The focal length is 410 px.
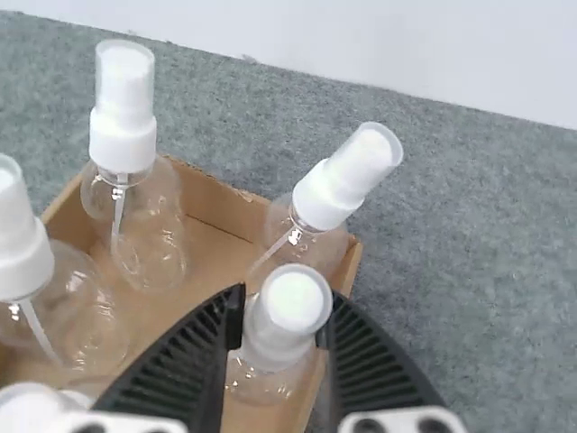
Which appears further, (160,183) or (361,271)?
(361,271)

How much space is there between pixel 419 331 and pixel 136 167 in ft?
0.67

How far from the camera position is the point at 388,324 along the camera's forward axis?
0.27 m

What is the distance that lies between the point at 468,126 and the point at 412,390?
0.34m

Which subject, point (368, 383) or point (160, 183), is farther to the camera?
point (160, 183)

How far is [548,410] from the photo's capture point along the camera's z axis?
25.6 centimetres

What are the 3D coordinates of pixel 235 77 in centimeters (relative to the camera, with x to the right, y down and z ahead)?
(-5.3, -12.4, 35.9)

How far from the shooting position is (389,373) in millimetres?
91

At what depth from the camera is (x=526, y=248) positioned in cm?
32.0

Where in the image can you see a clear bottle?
[262,370]

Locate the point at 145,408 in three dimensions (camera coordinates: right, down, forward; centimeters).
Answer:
(-3.0, 3.7, 8.0)

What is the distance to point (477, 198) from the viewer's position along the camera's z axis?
0.34 metres

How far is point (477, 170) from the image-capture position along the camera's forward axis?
1.155 feet

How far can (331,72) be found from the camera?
1.243 feet

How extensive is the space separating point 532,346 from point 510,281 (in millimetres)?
47

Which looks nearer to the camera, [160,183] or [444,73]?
[160,183]

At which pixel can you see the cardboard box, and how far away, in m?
(212,193), 0.251 m

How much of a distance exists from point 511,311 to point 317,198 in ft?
0.69

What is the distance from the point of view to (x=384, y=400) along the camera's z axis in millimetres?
84
